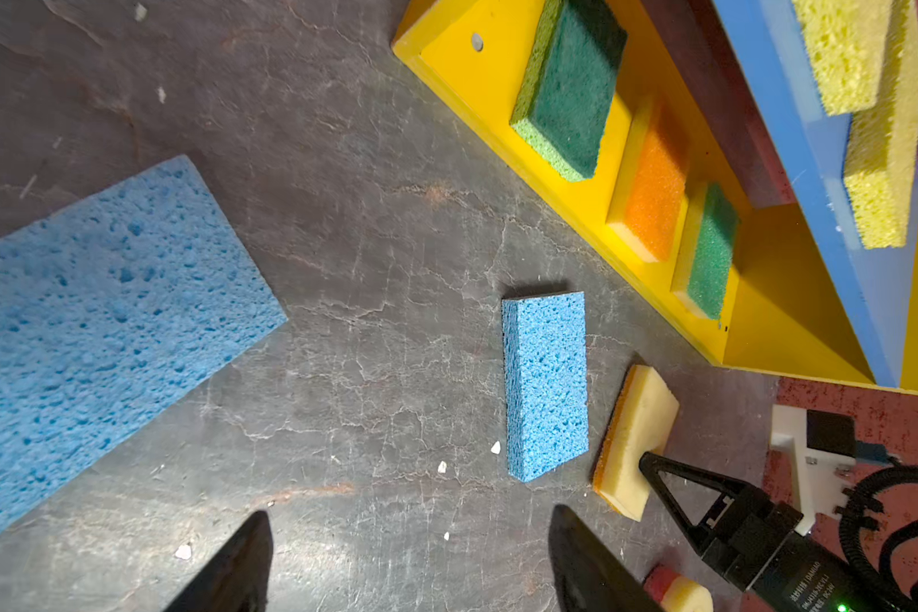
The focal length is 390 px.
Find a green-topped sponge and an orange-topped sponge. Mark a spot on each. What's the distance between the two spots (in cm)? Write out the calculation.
Green-topped sponge: pixel (565, 97), depth ≈ 25.2 cm
Orange-topped sponge: pixel (650, 192), depth ≈ 31.7 cm
Gap across the image ≈ 10.3 cm
Depth gap = 31.7 - 25.2 = 6.5 cm
Distance = √(gap across the image² + depth gap²) = √(10.3² + 6.5²) = 12.2 cm
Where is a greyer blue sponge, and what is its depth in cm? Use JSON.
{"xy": [34, 348], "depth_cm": 13.1}
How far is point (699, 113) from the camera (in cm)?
40.6
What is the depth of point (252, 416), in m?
0.183
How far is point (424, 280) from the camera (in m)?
0.235
